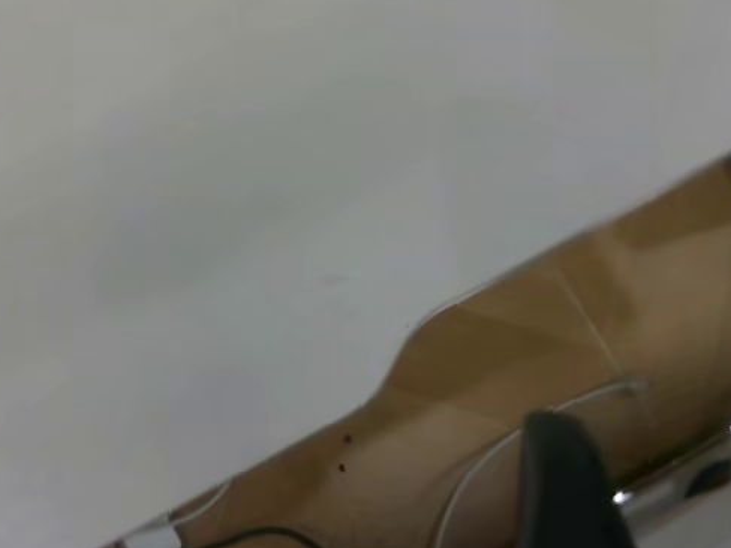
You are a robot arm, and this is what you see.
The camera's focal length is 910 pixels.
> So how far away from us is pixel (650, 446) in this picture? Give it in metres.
roughly 1.137m
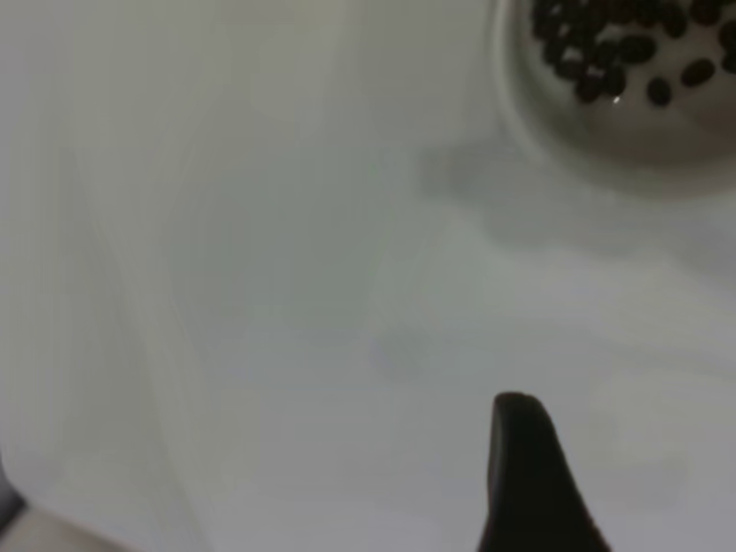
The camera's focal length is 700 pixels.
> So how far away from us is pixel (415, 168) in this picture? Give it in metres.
roughly 0.244m
